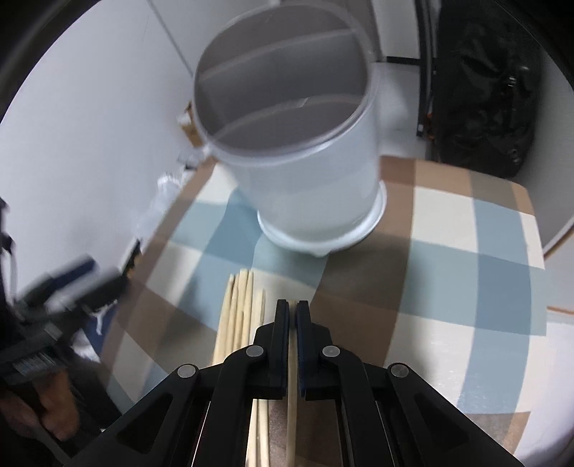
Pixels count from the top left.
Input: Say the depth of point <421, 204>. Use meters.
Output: 0.181 m, roughly.
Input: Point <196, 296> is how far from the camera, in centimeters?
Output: I'd say 19.7 cm.
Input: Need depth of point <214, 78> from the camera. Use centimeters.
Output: Point <214, 78> sits about 11.2 cm away.
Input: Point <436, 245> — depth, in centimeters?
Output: About 15.8 cm from the camera.
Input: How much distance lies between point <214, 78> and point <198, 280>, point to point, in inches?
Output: Roughly 7.1 in in a straight line.
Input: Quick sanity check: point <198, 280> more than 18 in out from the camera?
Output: no
